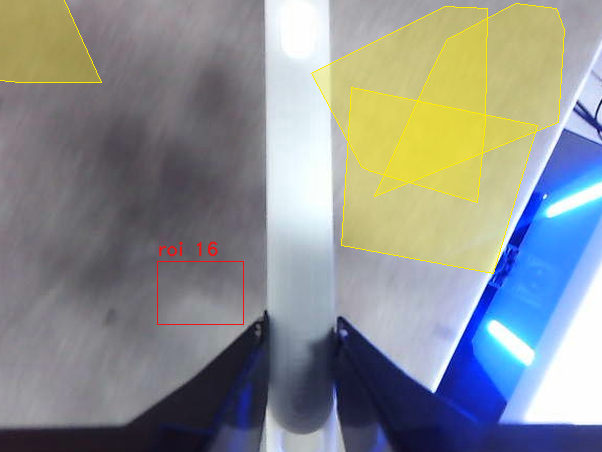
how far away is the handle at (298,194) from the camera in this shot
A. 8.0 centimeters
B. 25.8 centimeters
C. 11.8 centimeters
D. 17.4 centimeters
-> C. 11.8 centimeters
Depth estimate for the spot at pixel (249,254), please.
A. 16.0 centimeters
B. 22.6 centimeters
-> B. 22.6 centimeters
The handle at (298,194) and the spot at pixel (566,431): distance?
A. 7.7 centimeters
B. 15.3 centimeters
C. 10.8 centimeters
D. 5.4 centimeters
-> A. 7.7 centimeters
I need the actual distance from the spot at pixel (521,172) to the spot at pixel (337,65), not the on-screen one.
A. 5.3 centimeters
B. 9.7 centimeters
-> B. 9.7 centimeters
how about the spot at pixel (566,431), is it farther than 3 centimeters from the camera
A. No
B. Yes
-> B. Yes
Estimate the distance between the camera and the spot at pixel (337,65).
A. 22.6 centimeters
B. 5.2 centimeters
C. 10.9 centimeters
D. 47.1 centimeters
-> A. 22.6 centimeters
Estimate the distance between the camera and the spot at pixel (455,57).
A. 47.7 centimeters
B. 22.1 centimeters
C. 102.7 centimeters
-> B. 22.1 centimeters
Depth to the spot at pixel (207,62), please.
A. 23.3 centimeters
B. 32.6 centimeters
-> A. 23.3 centimeters
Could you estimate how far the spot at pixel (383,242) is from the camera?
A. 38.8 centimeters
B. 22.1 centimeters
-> B. 22.1 centimeters
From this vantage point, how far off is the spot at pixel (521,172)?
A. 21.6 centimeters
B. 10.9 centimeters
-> A. 21.6 centimeters
